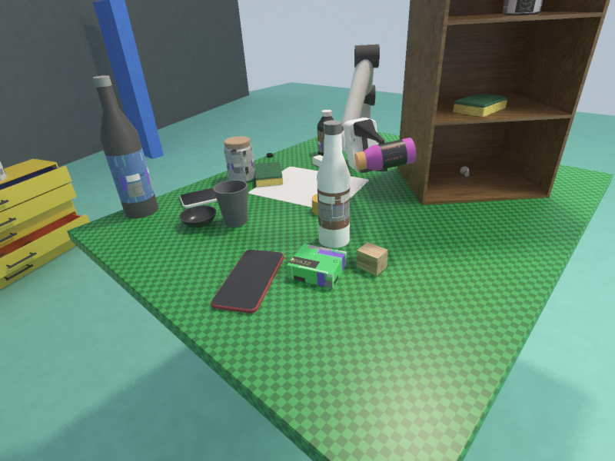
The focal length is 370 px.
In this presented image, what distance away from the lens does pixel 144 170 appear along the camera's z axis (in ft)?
2.741

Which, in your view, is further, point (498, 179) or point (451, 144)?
point (451, 144)

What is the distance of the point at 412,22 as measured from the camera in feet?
2.769

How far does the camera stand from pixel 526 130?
36.09 inches

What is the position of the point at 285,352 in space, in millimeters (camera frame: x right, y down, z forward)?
(-29, 164, 504)

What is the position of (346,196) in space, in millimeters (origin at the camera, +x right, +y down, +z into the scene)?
(70, -61, 673)

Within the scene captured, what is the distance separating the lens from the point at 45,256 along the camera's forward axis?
2.005 m

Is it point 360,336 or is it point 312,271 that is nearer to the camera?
point 360,336

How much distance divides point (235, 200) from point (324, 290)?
0.285 metres

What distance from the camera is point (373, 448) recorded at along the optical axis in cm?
38.9

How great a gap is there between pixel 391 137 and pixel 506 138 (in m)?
0.390

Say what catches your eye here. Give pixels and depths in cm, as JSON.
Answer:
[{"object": "box", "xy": [317, 265], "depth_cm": 62.3}, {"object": "phone", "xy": [248, 282], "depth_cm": 62.6}, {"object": "sponge", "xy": [480, 104], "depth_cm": 76.6}]

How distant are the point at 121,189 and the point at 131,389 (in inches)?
32.51

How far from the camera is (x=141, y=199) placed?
33.39 inches

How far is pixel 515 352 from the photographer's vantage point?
1.593 ft

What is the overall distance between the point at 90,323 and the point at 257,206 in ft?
3.835

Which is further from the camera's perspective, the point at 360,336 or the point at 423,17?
the point at 423,17

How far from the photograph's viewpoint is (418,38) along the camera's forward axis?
809mm
